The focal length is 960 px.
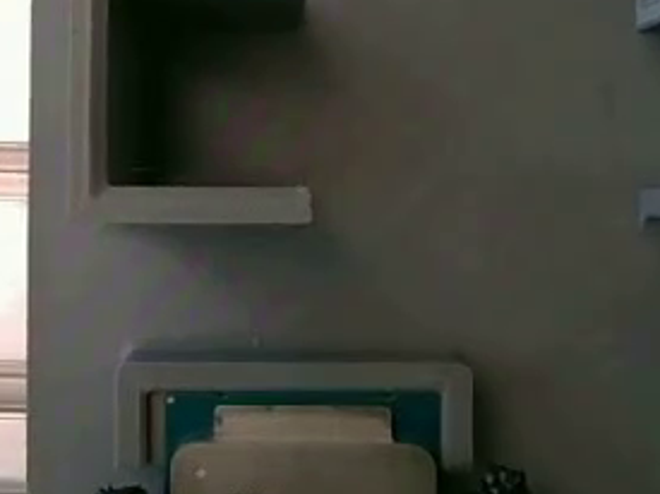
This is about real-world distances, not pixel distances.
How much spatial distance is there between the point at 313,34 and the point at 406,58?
1.7 centimetres

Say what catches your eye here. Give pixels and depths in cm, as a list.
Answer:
- grey holder [606,303]: 17.4 cm

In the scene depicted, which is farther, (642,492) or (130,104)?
(642,492)

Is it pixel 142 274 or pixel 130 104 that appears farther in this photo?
pixel 142 274

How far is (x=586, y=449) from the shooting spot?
0.575ft

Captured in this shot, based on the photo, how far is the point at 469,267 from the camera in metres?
0.17

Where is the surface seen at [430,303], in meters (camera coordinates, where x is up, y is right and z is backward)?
(-0.010, 0.017, -0.171)

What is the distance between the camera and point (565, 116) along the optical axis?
0.17 meters

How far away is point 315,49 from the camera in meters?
0.17

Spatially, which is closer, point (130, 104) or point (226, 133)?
point (130, 104)

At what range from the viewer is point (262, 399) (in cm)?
15.8

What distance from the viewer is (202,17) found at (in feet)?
0.50

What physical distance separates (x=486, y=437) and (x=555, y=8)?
7.7 centimetres

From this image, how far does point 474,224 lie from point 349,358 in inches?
1.27

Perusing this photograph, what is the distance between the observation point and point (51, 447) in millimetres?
167

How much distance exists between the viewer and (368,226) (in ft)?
0.56

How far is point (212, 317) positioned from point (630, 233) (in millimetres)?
75

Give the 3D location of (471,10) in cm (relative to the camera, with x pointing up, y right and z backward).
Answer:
(4.2, 2.5, -16.8)
